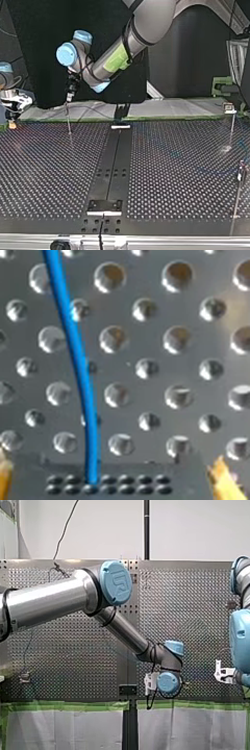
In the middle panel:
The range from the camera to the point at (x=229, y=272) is 0.169 m.
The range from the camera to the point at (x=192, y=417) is 0.194 m.
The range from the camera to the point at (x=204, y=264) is 0.169 m.
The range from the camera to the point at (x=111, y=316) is 0.180 m.
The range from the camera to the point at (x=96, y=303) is 0.179 m.
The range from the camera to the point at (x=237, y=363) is 0.183 m.
